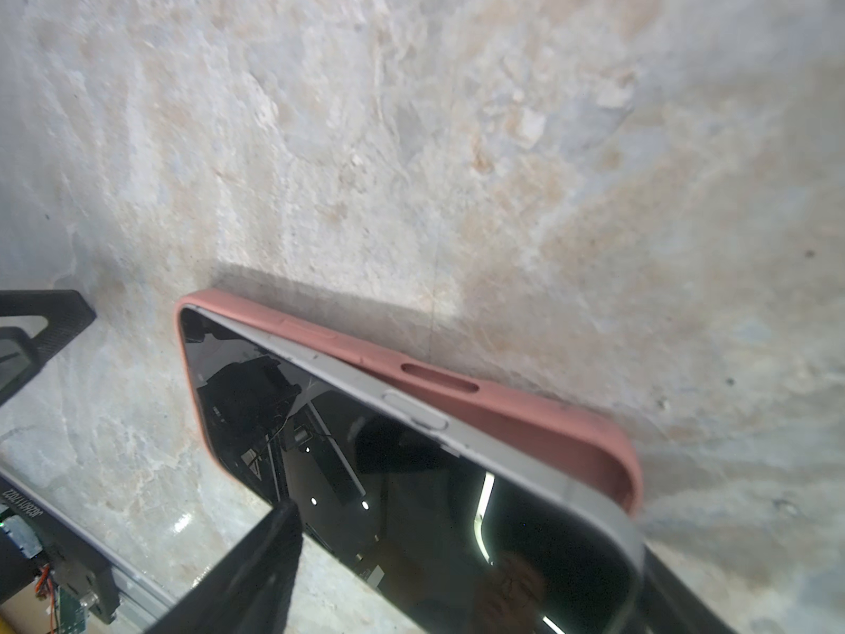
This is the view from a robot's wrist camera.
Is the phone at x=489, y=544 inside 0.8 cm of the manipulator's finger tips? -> No
